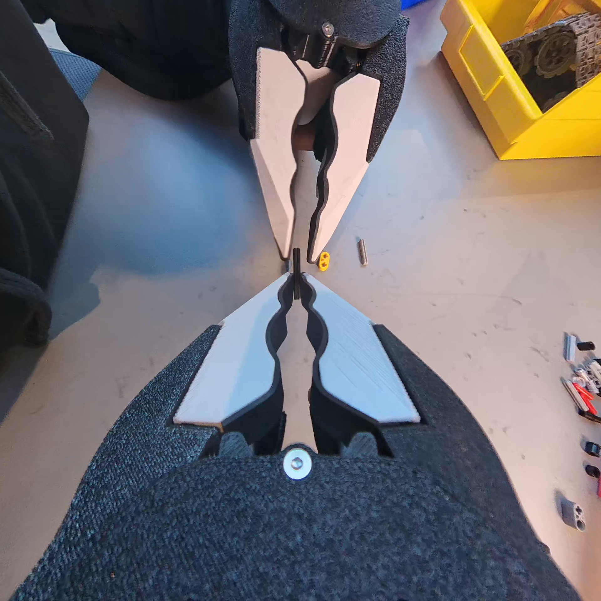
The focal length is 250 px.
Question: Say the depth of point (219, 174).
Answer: 219 mm

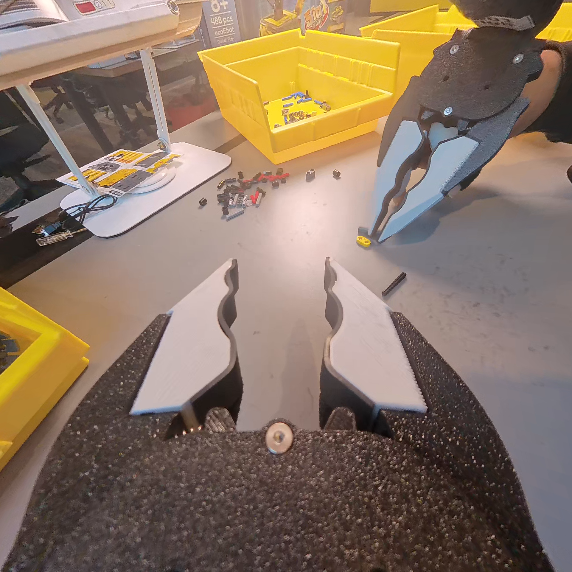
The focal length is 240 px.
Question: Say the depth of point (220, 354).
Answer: 76 mm

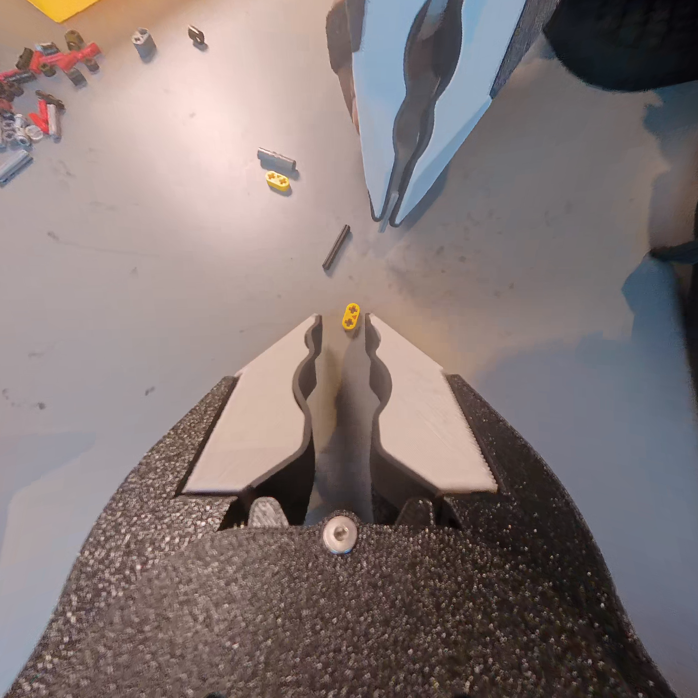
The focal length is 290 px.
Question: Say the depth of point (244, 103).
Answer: 199 mm

